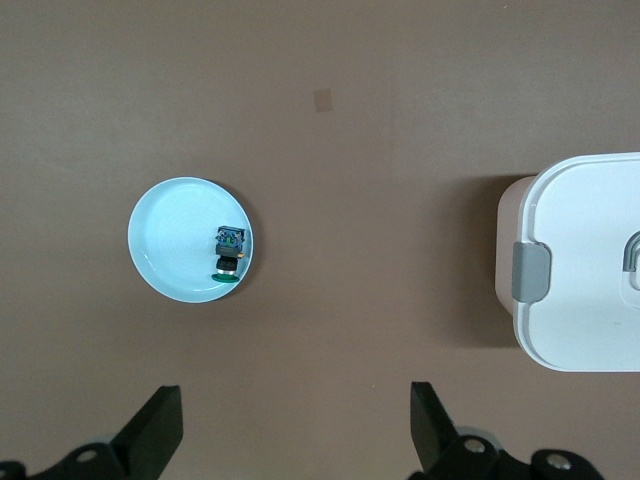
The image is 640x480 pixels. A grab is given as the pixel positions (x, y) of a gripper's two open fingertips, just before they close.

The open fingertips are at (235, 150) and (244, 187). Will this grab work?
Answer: No

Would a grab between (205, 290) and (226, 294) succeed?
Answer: No

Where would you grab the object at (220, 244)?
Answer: [[211, 282], [220, 302]]

